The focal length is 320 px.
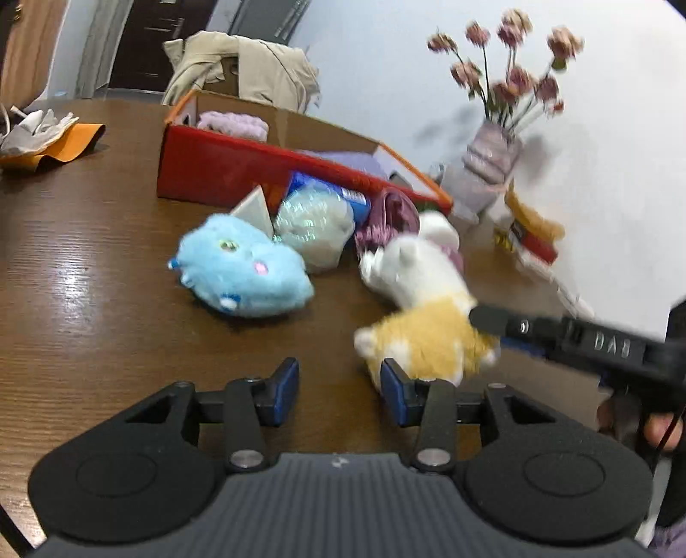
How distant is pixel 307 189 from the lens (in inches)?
10.15

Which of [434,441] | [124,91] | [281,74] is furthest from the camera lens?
[124,91]

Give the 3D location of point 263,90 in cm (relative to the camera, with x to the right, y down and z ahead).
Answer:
(-28.3, -69.8, 97.0)

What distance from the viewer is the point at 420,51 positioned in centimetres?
106.1

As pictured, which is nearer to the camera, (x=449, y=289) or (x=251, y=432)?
(x=251, y=432)

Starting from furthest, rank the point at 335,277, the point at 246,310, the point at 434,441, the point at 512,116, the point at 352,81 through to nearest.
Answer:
the point at 352,81
the point at 512,116
the point at 335,277
the point at 246,310
the point at 434,441

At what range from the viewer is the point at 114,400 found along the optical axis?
4.62 inches

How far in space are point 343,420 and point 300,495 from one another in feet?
0.408

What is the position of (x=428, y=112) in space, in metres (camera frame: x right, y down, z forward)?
(0.326, -0.654, 1.054)

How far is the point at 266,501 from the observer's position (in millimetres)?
47

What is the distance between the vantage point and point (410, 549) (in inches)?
1.43

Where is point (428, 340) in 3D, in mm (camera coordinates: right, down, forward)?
(48, 30, 173)

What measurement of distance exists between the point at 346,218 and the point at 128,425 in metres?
0.211

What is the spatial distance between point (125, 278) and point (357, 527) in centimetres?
19.9

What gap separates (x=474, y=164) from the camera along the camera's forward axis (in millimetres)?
760

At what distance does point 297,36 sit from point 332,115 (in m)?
1.406

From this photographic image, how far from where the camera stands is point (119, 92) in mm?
2851

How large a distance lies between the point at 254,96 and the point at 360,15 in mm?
1135

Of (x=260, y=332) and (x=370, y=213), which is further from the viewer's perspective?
(x=370, y=213)

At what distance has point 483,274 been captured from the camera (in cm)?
44.6

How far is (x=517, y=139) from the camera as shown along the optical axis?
27.14 inches

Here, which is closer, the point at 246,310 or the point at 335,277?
the point at 246,310

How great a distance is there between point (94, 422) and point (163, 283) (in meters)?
0.104
